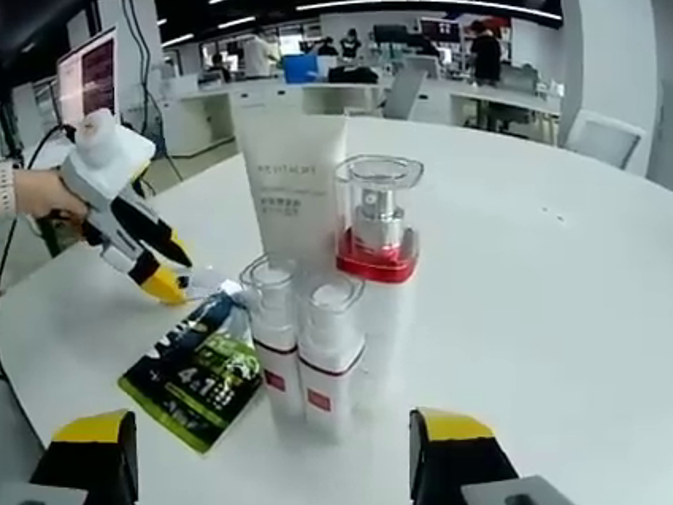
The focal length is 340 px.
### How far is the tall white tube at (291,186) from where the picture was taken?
roughly 6.4 inches

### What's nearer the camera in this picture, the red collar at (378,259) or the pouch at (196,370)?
the red collar

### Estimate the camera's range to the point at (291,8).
roughly 178.8 inches

